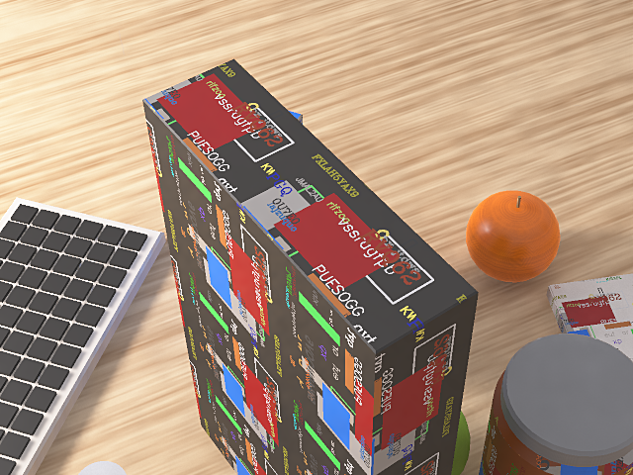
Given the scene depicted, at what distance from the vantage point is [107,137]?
3.069 ft

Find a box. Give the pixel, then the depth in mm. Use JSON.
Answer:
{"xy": [303, 294], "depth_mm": 455}

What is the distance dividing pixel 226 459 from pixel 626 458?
0.267 metres

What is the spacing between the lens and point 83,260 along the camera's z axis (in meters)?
0.822

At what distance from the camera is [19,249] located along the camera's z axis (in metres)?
0.827

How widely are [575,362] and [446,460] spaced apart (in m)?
0.121

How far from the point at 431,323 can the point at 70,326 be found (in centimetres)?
41.8

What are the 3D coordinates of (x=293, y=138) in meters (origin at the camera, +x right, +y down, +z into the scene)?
(-0.011, -0.046, 0.499)

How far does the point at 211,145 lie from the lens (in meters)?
0.497

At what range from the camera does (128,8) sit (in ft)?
3.475

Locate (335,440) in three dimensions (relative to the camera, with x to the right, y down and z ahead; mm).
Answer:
(9, 96, 507)

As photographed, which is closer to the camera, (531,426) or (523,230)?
(531,426)

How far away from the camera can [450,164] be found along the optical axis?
905 mm

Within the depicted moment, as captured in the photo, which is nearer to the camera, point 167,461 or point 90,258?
point 167,461

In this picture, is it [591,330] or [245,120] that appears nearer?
[245,120]

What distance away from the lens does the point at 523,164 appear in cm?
90.3

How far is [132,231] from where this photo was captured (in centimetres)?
83.8

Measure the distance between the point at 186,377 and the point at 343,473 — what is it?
10.58 inches
